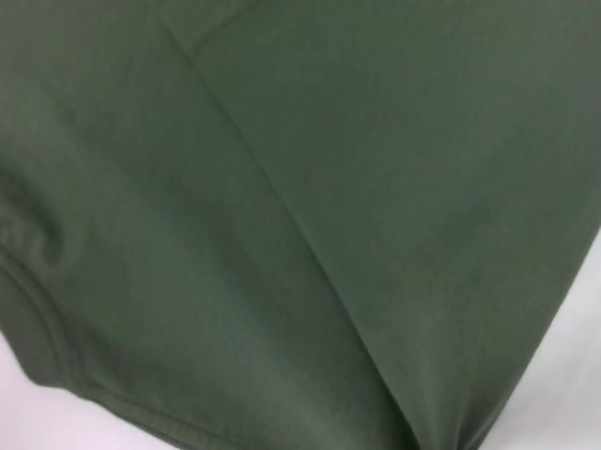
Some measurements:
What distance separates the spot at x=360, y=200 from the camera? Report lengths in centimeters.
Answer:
It's roughly 23.1 cm from the lens.
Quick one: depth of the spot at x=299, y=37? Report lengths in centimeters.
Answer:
Estimated at 23.8 cm.
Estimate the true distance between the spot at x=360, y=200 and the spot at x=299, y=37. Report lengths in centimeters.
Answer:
7.3 cm
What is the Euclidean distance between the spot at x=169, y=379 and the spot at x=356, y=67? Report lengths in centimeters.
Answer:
My estimate is 14.9 cm.
